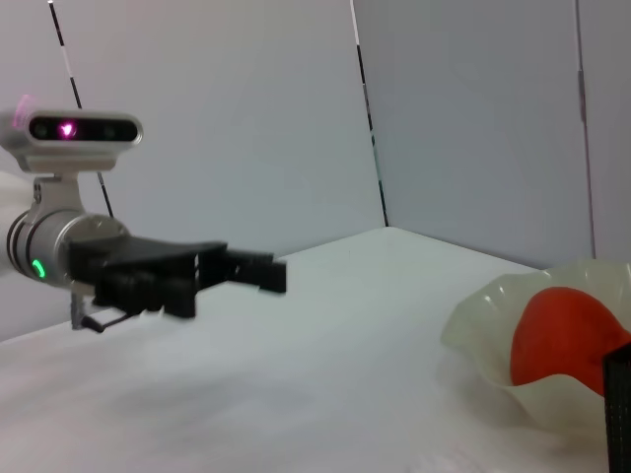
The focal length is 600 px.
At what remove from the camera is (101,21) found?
77.4 cm

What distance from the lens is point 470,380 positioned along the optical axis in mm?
477

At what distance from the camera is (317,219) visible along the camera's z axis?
3.067ft

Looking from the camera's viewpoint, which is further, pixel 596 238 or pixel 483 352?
pixel 596 238

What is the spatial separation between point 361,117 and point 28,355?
56.3cm

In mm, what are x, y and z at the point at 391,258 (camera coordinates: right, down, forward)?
(95, 28, 814)

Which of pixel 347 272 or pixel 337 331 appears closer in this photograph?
pixel 337 331

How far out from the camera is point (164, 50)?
80.7cm

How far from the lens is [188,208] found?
861 millimetres

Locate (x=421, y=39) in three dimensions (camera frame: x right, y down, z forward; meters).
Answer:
(0.125, -0.251, 0.759)

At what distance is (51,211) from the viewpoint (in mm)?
420

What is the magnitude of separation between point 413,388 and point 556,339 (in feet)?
0.41

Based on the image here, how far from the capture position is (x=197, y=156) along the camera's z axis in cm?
85.0

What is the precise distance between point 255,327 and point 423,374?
228 mm

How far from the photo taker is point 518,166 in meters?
0.67

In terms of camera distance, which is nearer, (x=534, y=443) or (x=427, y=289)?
(x=534, y=443)

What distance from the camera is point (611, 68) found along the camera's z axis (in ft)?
1.73

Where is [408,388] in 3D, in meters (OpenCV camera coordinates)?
(0.069, 0.121, 0.480)

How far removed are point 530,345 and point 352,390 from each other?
0.15 metres

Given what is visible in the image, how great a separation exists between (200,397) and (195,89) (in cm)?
46.5

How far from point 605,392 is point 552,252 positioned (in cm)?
41.4

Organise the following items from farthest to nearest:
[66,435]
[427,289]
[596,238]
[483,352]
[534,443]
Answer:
[427,289] > [596,238] > [66,435] > [483,352] > [534,443]

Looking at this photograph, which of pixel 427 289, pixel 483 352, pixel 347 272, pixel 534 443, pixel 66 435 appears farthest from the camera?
pixel 347 272
